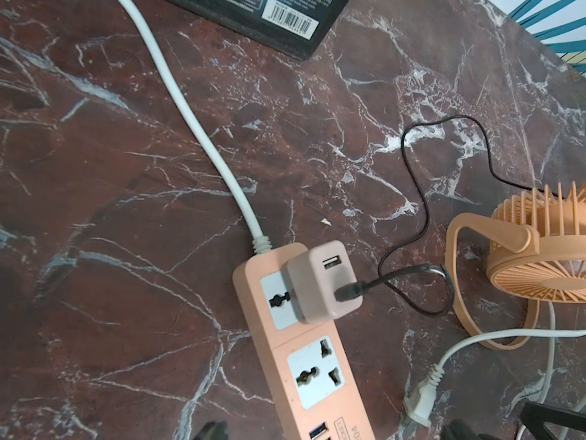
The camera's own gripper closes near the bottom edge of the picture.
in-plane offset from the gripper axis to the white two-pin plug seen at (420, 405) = right 2.7 inches, then down 5.5 inches
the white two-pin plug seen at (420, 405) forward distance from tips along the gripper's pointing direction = 4.8 inches
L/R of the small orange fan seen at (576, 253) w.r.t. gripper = right
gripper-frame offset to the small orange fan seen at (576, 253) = right 7.3 inches, then down 1.5 inches, then forward 6.5 inches
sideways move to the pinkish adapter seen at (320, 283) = left 0.3 inches
